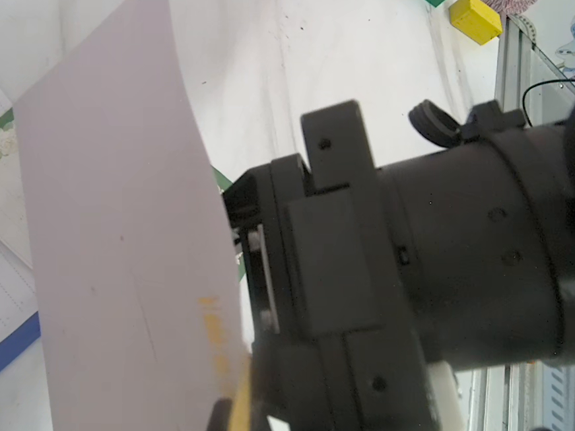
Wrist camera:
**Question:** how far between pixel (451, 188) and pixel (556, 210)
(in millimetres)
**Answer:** 23

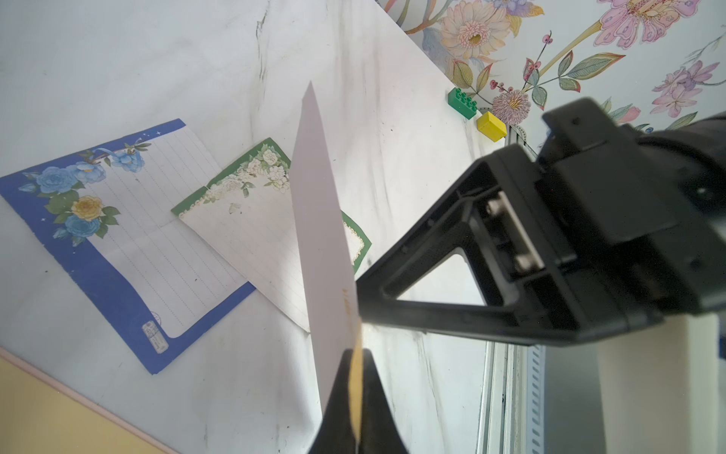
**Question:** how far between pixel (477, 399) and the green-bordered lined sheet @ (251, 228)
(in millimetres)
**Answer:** 336

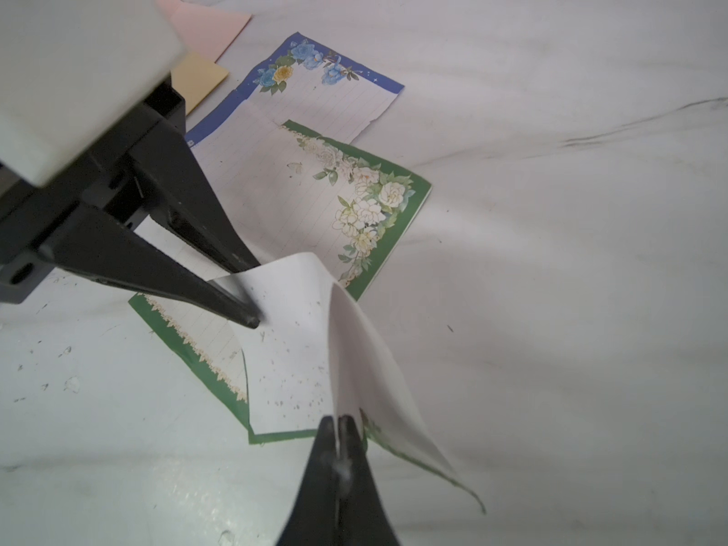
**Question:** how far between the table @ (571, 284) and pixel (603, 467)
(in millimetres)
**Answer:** 76

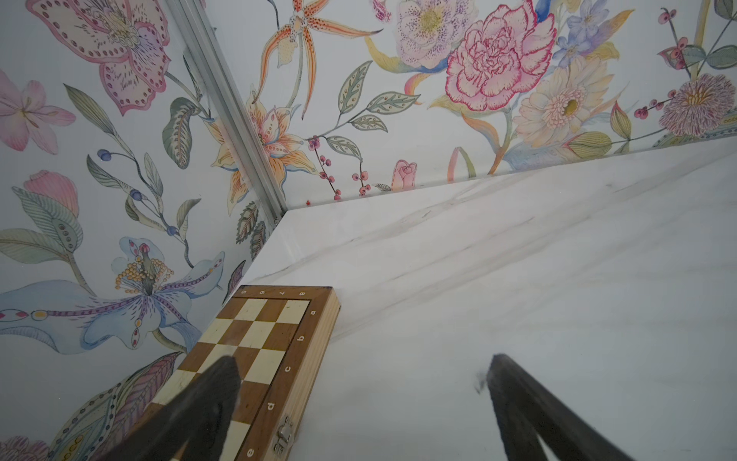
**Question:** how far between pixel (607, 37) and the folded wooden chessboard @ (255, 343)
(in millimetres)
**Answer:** 574

